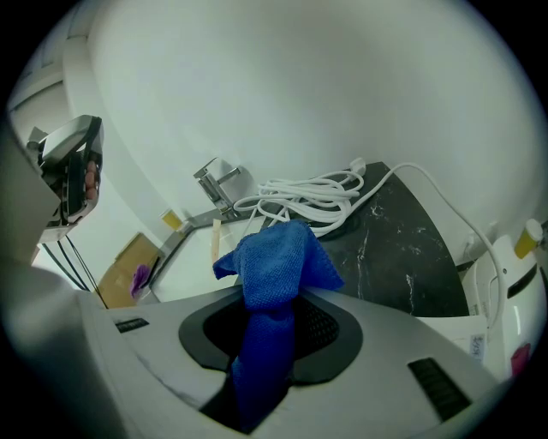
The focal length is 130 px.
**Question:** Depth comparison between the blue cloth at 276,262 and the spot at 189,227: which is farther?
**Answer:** The spot at 189,227 is deeper.

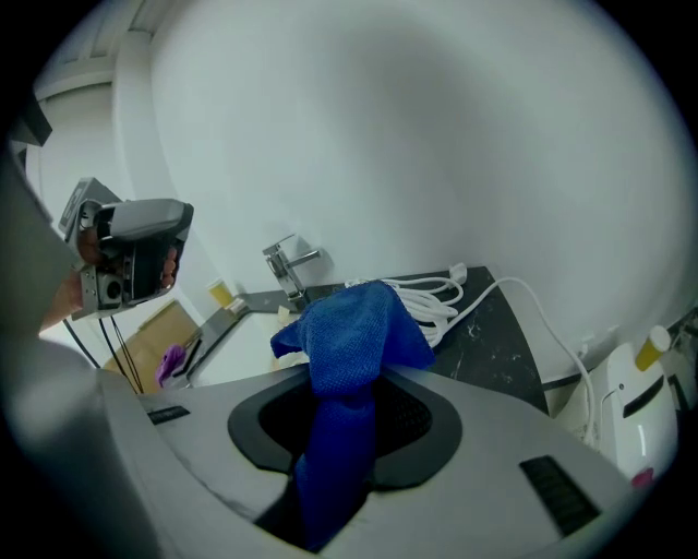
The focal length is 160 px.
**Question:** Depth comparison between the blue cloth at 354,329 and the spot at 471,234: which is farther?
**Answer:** The spot at 471,234 is deeper.

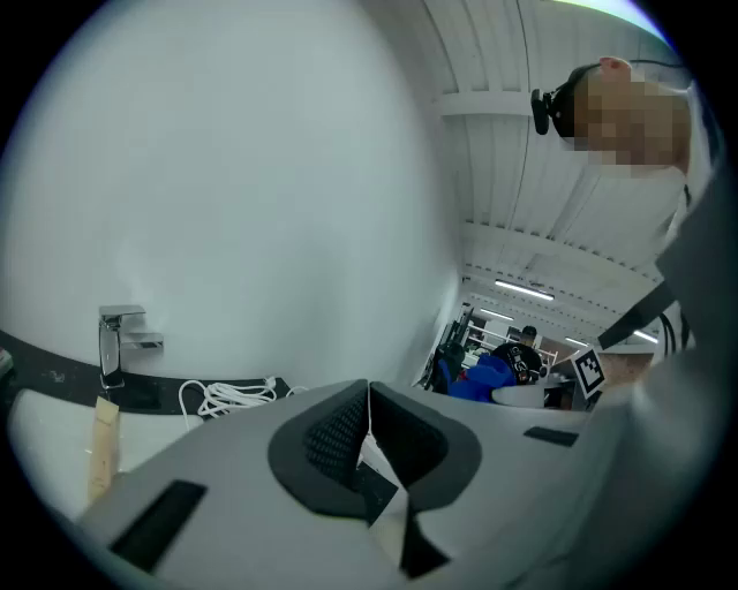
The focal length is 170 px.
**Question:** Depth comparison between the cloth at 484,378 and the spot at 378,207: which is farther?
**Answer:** The spot at 378,207 is deeper.

